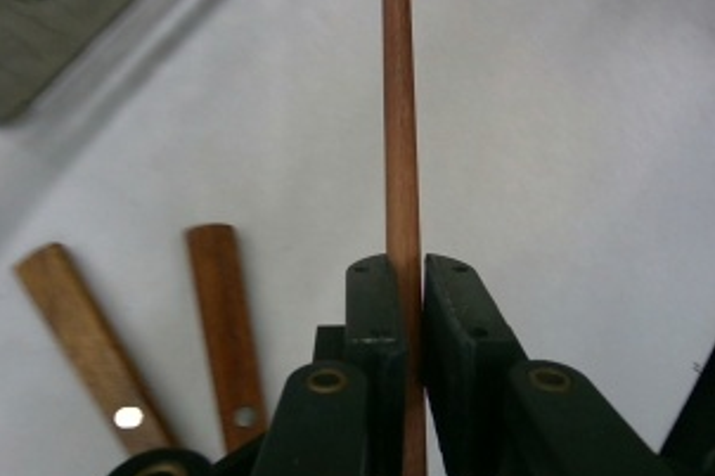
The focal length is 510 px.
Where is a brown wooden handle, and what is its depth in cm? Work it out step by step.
Location: (53, 280)
Opposite edges: (73, 366), (116, 341)
Apparent size = sqrt((116 - 73)**2 + (366 - 341)**2) = 50 px
Physical size ~ 1.4 cm
Distance from the camera = focal length * physical size / apparent size = 510 * 1.4 / 50 = 14.3 cm
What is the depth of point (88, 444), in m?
0.157
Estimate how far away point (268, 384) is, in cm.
16.6
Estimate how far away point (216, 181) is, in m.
0.178
